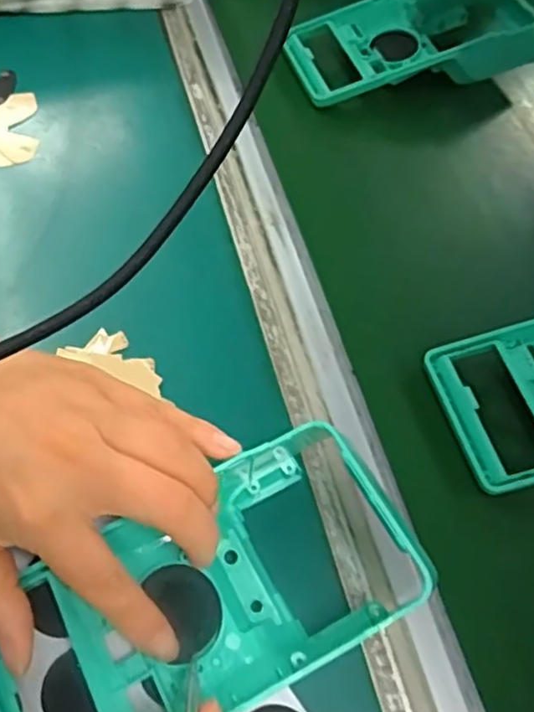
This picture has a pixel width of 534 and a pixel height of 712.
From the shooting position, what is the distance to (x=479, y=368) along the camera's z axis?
387 millimetres

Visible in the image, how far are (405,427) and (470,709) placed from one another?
0.434 ft

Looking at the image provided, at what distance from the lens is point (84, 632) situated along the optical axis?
260 mm

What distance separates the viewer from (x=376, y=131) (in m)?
0.48

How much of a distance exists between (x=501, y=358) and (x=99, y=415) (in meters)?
0.23

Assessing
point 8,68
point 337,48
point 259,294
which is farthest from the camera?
point 337,48

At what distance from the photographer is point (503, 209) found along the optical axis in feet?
1.59

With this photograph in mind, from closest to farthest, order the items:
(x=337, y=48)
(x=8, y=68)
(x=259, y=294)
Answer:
1. (x=259, y=294)
2. (x=8, y=68)
3. (x=337, y=48)

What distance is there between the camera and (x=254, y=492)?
323 mm

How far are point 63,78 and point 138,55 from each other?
6.6 centimetres

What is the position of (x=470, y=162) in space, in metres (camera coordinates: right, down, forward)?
(0.141, -0.141, 0.493)

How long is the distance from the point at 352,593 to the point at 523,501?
0.10 meters

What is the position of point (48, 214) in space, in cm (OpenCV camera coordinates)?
(-13.5, -8.8, 39.1)

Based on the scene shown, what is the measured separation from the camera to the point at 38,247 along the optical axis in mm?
380

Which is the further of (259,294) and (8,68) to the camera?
(8,68)

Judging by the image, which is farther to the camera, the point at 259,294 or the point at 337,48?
the point at 337,48

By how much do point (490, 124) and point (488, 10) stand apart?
11.5cm

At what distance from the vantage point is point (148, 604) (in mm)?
264

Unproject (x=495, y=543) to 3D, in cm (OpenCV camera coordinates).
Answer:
(10.7, 8.8, 35.6)

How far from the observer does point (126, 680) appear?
261mm

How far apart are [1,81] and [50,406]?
296 millimetres

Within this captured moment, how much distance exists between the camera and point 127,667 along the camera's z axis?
0.863ft
